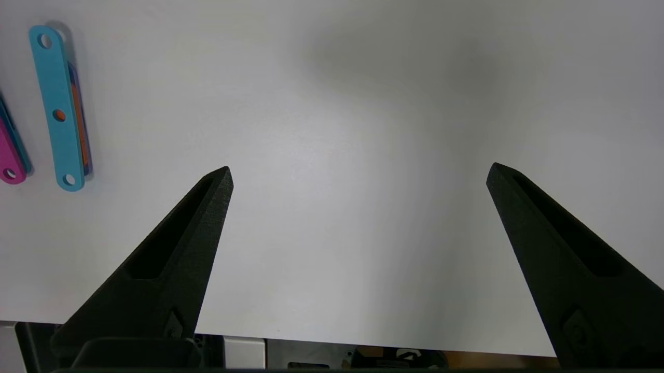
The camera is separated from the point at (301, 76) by 9.6 inches.
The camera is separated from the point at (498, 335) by 12.7 inches.
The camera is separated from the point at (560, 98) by 9.6 inches.
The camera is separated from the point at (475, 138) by 10.1 inches.
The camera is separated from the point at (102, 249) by 11.7 inches.
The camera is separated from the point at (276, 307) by 12.4 inches.
